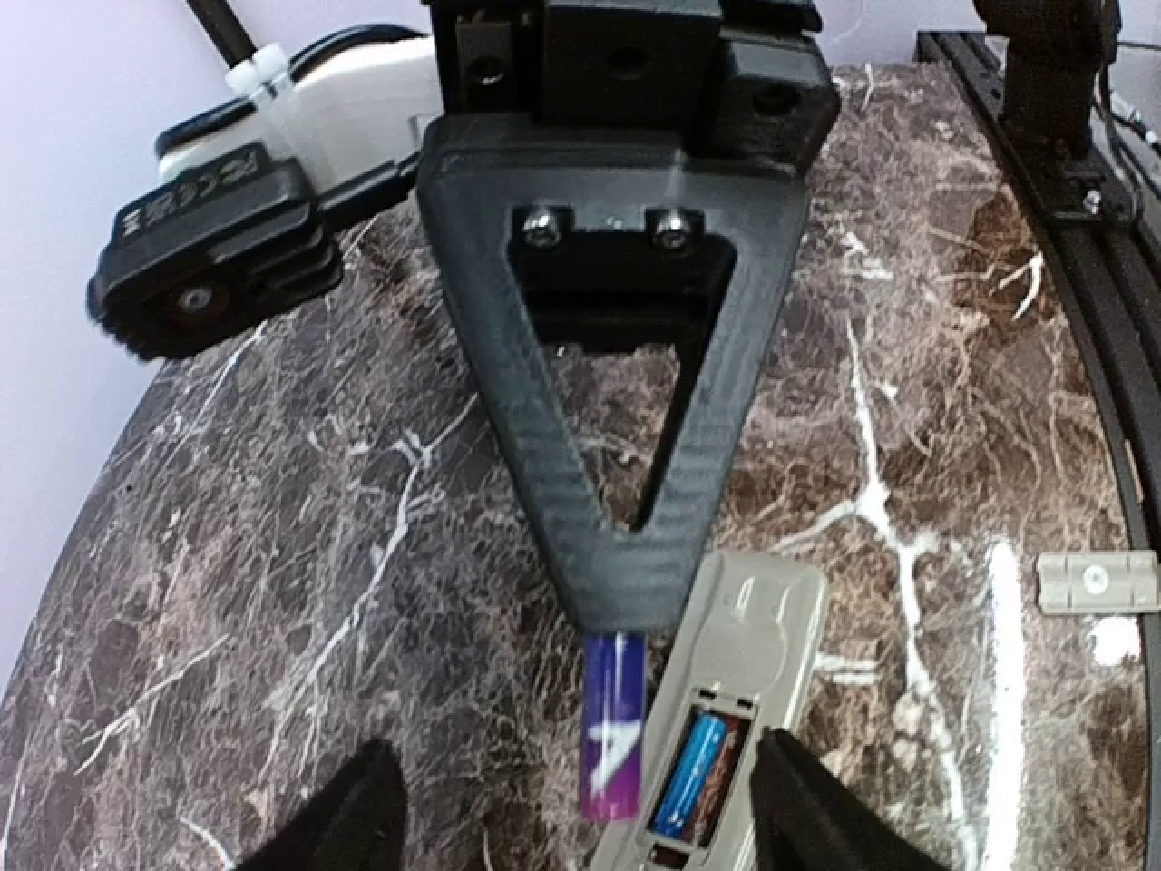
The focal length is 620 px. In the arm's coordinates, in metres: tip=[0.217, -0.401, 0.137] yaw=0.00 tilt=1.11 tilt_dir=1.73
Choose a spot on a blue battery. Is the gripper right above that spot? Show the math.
Blue battery: at (708, 735)
Going straight down, the gripper lands at: (580, 767)
Error right in the image ≈ 0.010 m
Error up in the image ≈ 0.022 m
Image right, in the arm's axes = (cos(yaw), sin(yaw)) = (cos(0.00), sin(0.00)) = (1.000, 0.000)
Image up, in the arm's axes = (-sin(yaw), cos(yaw)) = (0.000, 1.000)
Move = error right × image right + error up × image up = 0.010 × (1.000, 0.000) + 0.022 × (0.000, 1.000) = (0.010, 0.022) m
Goal = tip + move = (0.217, -0.401) + (0.010, 0.022) = (0.227, -0.379) m
Distance to move = √(0.010² + 0.022²) = 0.024 m
Lined up (within 0.02 m)? 0.024 ≥ 0.02, so no
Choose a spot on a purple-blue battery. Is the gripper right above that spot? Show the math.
Purple-blue battery: at (614, 657)
Going straight down, the gripper lands at: (580, 767)
Error right in the image ≈ 0.009 m
Error up in the image ≈ 0.015 m
Image right, in the arm's axes = (cos(yaw), sin(yaw)) = (cos(0.00), sin(0.00)) = (1.000, 0.000)
Image up, in the arm's axes = (-sin(yaw), cos(yaw)) = (0.000, 1.000)
Move = error right × image right + error up × image up = 0.009 × (1.000, 0.000) + 0.015 × (0.000, 1.000) = (0.009, 0.015) m
Goal = tip + move = (0.217, -0.401) + (0.009, 0.015) = (0.226, -0.386) m
Distance to move = √(0.009² + 0.015²) = 0.017 m
Lined up (within 0.02 m)? 0.017 < 0.02, so yes
